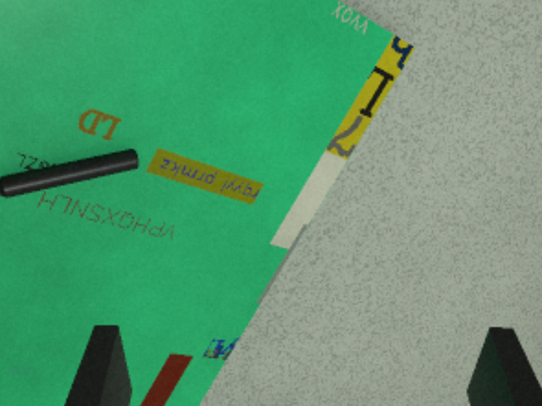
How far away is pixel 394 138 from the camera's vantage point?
230 mm

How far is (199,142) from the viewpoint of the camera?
0.182m

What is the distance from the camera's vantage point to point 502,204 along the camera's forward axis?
0.916ft

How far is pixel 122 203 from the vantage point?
18.2cm

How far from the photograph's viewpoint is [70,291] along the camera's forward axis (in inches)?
7.49

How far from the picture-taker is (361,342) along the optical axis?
0.286m

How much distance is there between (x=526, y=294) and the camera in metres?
0.327
